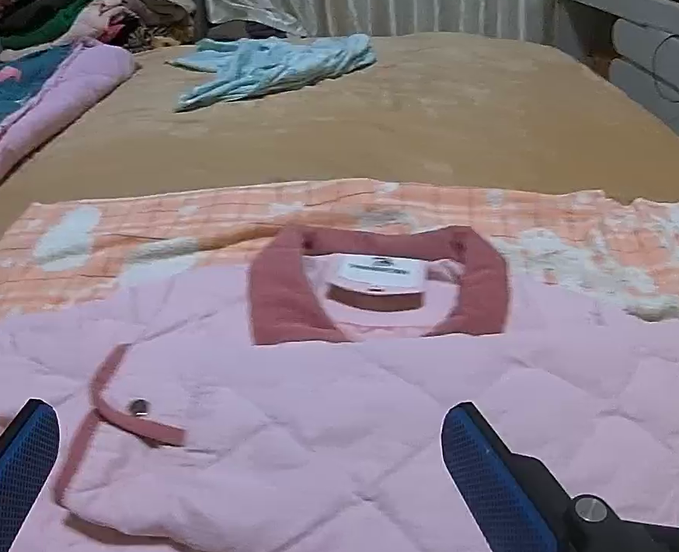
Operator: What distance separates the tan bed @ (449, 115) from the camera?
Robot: 0.82 m, roughly.
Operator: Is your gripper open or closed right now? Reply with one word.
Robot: Open
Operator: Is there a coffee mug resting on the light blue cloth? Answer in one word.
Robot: No
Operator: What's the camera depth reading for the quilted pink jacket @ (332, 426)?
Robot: Roughly 0.28 m from the viewpoint.
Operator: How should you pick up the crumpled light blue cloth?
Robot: Pinch a fold and lift gently.
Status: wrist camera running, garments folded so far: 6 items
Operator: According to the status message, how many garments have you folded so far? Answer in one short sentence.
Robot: I have folded 6 items so far.
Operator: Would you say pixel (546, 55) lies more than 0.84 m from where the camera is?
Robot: Yes
